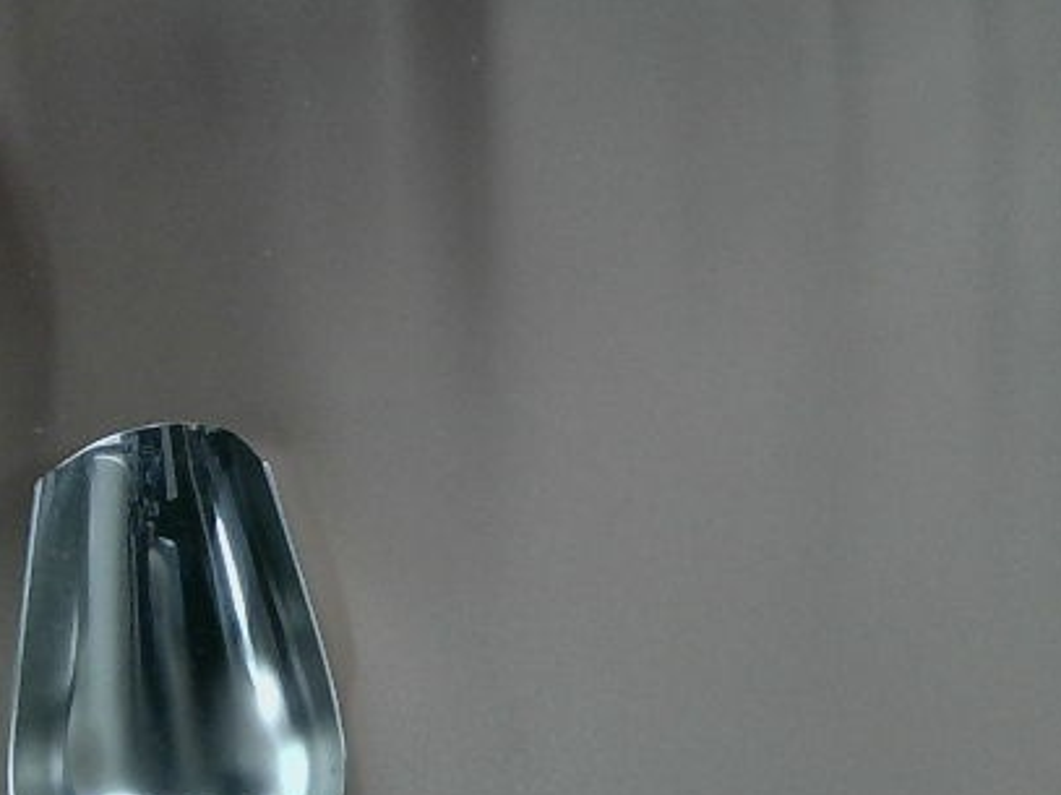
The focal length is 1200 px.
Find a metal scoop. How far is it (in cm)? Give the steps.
Pixel: (175, 720)
Opposite edges: (11, 774), (342, 774)
Apparent size = 342 − 11 = 331 px
True size ≈ 9.6 cm
Distance from the camera = focal length × true size ÷ apparent size = 1200 × 9.6 ÷ 331 = 34.8 cm
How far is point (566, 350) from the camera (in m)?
0.365
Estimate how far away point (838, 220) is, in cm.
35.9
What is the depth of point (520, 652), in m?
0.378
